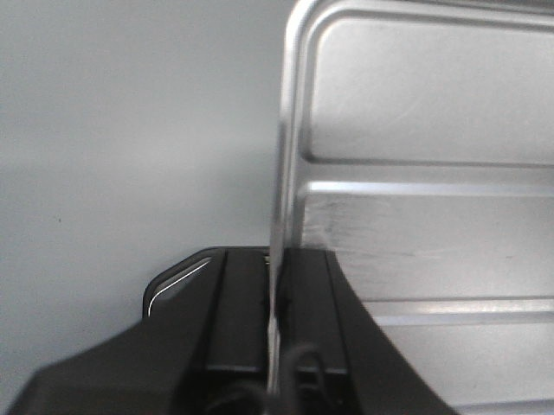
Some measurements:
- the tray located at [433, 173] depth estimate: 126 mm
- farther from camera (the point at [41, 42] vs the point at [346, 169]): the point at [41, 42]
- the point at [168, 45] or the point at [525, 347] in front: the point at [525, 347]
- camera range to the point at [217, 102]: 913 mm
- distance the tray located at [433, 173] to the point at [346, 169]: 25 mm
